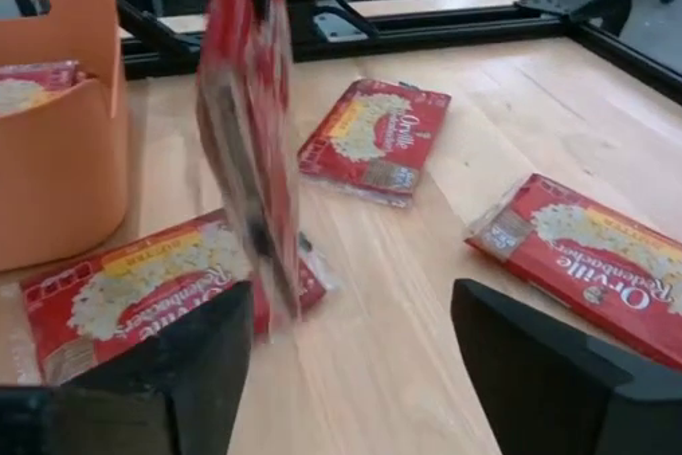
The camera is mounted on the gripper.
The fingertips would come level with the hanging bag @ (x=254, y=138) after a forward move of 1.6 centimetres.
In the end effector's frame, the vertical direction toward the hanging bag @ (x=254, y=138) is up.
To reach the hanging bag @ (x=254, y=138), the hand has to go left.
